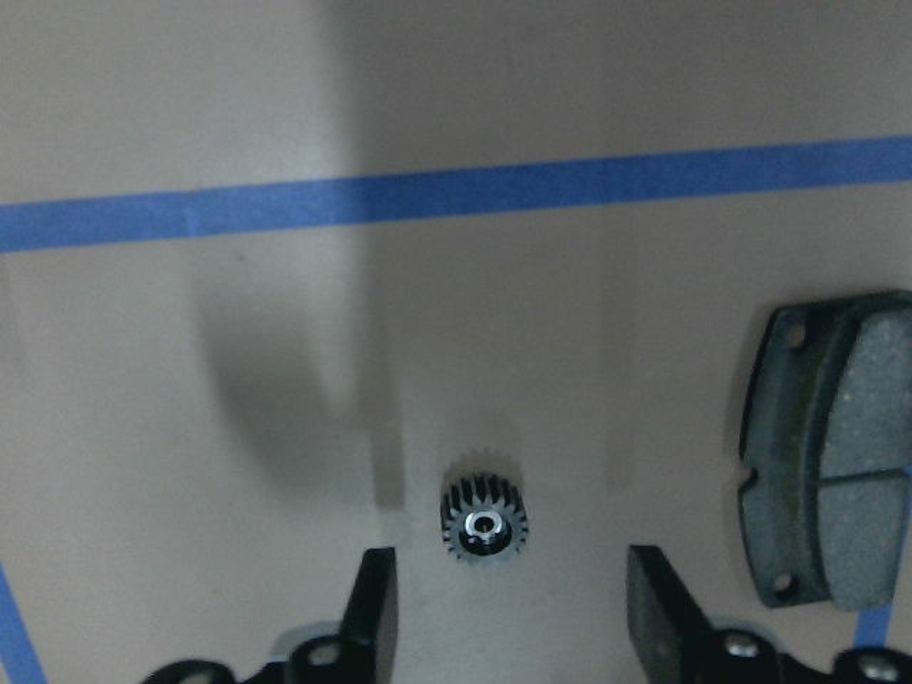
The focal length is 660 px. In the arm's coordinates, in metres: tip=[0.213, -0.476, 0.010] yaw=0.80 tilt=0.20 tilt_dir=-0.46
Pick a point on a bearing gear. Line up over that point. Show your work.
Bearing gear: pixel (482, 513)
Where the gripper would land: (508, 567)
Gap right in the picture ≈ -0.007 m
Gap up in the picture ≈ 0.014 m
Picture right, in the arm's axes = (cos(yaw), sin(yaw)) = (cos(0.80), sin(0.80)) = (0.697, 0.717)
Picture up, in the arm's axes = (-sin(yaw), cos(yaw)) = (-0.717, 0.697)
Move = gap right × picture right + gap up × picture up = -0.007 × (0.697, 0.717) + 0.014 × (-0.717, 0.697) = (-0.015, 0.005) m
New position = tip + move = (0.213, -0.476) + (-0.015, 0.005) = (0.198, -0.471) m
Distance to move = √((-0.015)² + 0.005²) = 0.016 m
Lined up already (within 0.02 m)? 0.016 < 0.02, so yes
